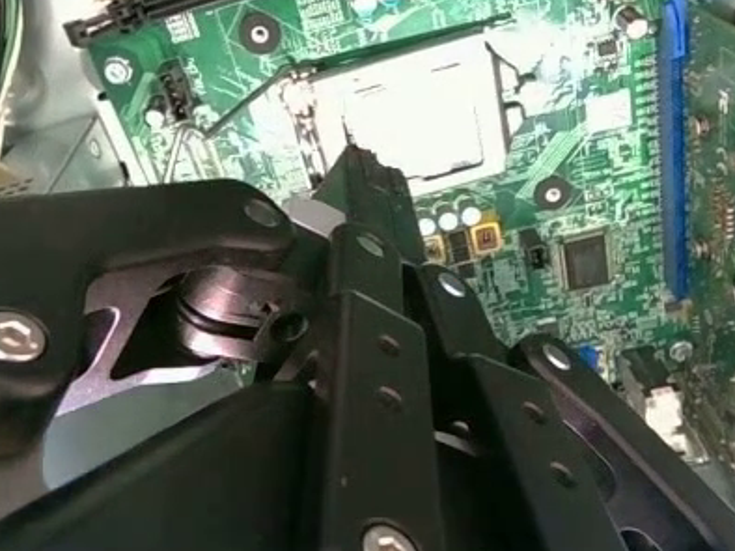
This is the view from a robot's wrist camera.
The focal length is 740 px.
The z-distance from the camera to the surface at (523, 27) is 20.9 centimeters.
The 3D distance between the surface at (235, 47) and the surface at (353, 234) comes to 10.9 centimeters.
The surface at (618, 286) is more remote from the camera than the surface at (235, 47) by 5.6 centimeters.
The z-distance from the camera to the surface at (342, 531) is 6.4 centimeters.
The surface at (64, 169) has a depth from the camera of 19.3 centimeters.
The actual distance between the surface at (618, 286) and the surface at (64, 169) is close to 18.5 centimeters.
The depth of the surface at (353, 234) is 12.1 centimeters.
